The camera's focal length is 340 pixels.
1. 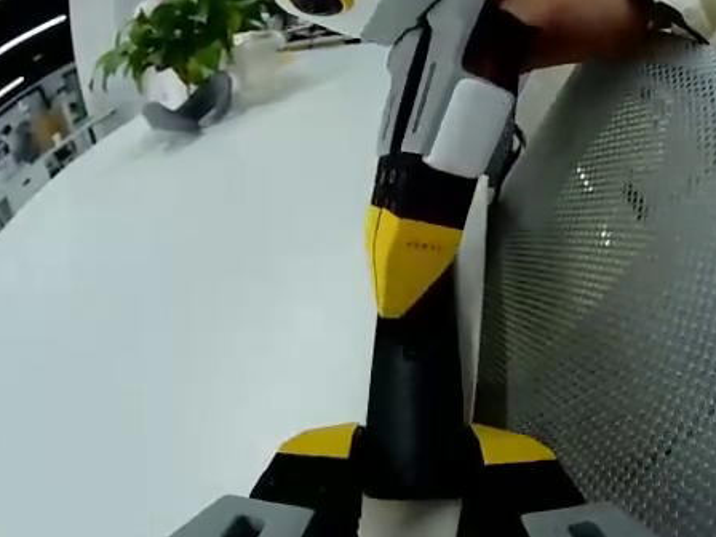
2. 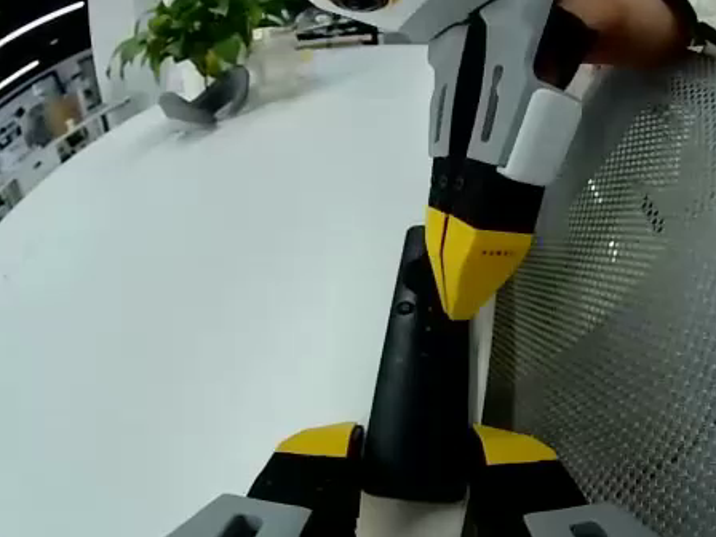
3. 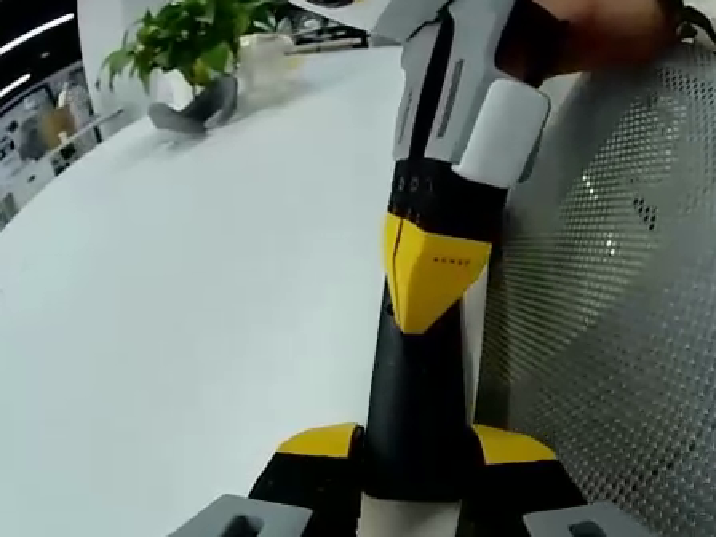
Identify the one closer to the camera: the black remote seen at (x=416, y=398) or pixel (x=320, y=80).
The black remote seen at (x=416, y=398).
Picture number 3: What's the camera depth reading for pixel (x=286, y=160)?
Approximately 34.7 cm.
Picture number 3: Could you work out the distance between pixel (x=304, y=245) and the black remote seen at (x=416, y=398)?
Approximately 14.9 cm.
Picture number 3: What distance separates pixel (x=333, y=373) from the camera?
Approximately 15.6 cm.
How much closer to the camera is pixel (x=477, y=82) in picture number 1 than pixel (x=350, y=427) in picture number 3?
2.1 cm.
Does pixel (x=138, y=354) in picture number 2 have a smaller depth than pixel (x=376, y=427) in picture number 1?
No.
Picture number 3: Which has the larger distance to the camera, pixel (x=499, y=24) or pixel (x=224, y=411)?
Pixel (x=224, y=411).
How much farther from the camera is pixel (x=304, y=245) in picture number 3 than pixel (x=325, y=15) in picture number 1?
11.7 cm.
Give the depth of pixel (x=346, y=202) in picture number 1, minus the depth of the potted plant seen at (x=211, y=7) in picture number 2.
-15.1 cm.
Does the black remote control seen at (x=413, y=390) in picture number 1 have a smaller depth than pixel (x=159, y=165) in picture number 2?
Yes.
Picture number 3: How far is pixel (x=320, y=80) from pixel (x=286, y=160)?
Approximately 45.4 cm.
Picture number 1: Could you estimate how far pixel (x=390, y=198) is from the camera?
Approximately 11.9 cm.
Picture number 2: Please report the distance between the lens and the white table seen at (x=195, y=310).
Approximately 19.7 cm.
